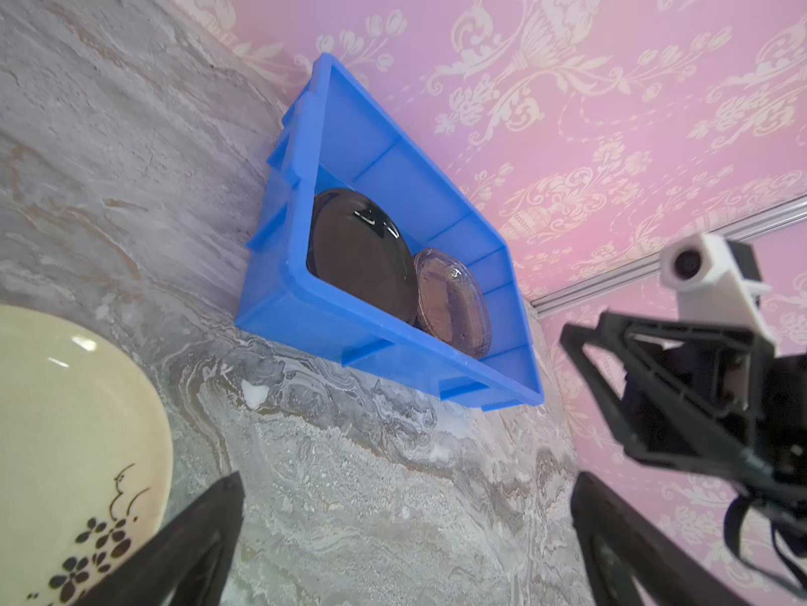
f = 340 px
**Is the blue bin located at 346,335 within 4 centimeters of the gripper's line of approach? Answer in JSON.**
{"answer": false}

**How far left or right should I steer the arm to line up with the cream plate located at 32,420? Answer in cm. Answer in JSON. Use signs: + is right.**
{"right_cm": -17.6}

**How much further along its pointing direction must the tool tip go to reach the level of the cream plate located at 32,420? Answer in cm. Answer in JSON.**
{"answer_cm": 5.5}

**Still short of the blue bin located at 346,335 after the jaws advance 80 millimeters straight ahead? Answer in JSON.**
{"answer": true}

